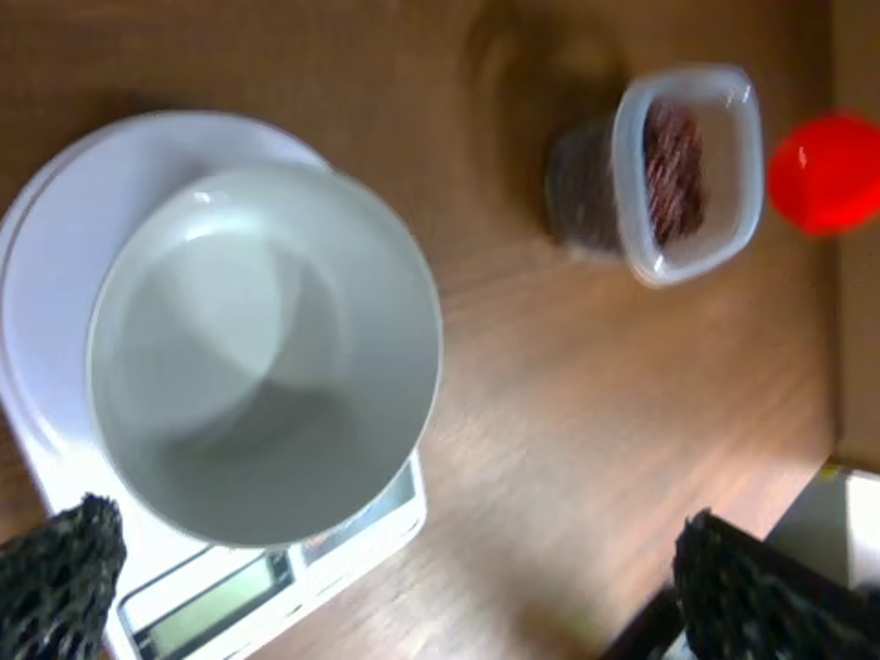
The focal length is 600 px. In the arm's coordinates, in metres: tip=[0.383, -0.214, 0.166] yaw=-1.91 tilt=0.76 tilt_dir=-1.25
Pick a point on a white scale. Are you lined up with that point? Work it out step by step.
White scale: pixel (211, 598)
Going straight down, the gripper lands at: (168, 421)
Gap right in the picture ≈ 0.025 m
Gap up in the picture ≈ -0.079 m
Picture right, in the arm's axes = (cos(yaw), sin(yaw)) = (cos(-1.91), sin(-1.91)) = (-0.333, -0.943)
Picture up, in the arm's axes = (-sin(yaw), cos(yaw)) = (0.943, -0.333)
Move = gap right × picture right + gap up × picture up = 0.025 × (-0.333, -0.943) + (-0.079) × (0.943, -0.333) = (-0.083, 0.003) m
Target = tip + move = (0.383, -0.214) + (-0.083, 0.003) = (0.300, -0.211) m
Distance to move = √((-0.083)² + 0.003²) = 0.083 m
Lined up (within 0.02 m)? 0.083 ≥ 0.02, so no
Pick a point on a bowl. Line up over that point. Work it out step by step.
Bowl: pixel (264, 338)
Going straight down, the gripper lands at: (168, 421)
Gap right in the picture ≈ 0.035 m
Gap up in the picture ≈ 0.027 m
Picture right, in the arm's axes = (cos(yaw), sin(yaw)) = (cos(-1.91), sin(-1.91)) = (-0.333, -0.943)
Picture up, in the arm's axes = (-sin(yaw), cos(yaw)) = (0.943, -0.333)
Move = gap right × picture right + gap up × picture up = 0.035 × (-0.333, -0.943) + 0.027 × (0.943, -0.333) = (0.014, -0.042) m
Target = tip + move = (0.383, -0.214) + (0.014, -0.042) = (0.397, -0.256) m
Distance to move = √(0.014² + (-0.042)²) = 0.044 m
Lined up before the move (within 0.02 m)? 0.044 ≥ 0.02, so no
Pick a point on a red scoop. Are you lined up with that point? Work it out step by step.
Red scoop: pixel (842, 175)
Going straight down, the gripper lands at: (168, 421)
Gap right in the picture ≈ 0.317 m
Gap up in the picture ≈ 0.115 m
Picture right, in the arm's axes = (cos(yaw), sin(yaw)) = (cos(-1.91), sin(-1.91)) = (-0.333, -0.943)
Picture up, in the arm's axes = (-sin(yaw), cos(yaw)) = (0.943, -0.333)
Move = gap right × picture right + gap up × picture up = 0.317 × (-0.333, -0.943) + 0.115 × (0.943, -0.333) = (0.003, -0.337) m
Target = tip + move = (0.383, -0.214) + (0.003, -0.337) = (0.386, -0.551) m
Distance to move = √(0.003² + (-0.337)²) = 0.337 m
Lined up (within 0.02 m)? 0.337 ≥ 0.02, so no
